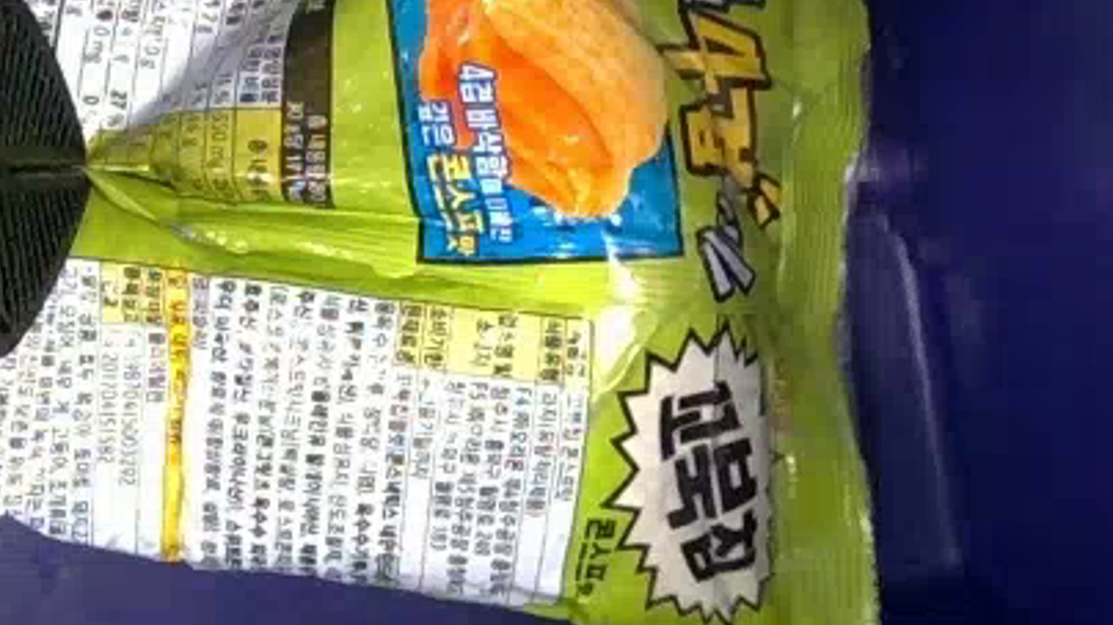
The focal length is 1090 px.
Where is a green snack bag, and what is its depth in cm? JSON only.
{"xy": [444, 298], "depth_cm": 18.5}
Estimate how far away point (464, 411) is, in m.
0.19
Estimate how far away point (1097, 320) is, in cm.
19.3
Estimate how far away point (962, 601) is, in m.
0.24
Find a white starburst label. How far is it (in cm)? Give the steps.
Location: (695, 444)
Edges: (691, 337), (691, 612)
Size in the image = 612 - 337 = 275 px
Real size ~ 5.1 cm
Depth = focal length * real size / size in the image = 1090 * 5.1 / 275 = 20.2 cm
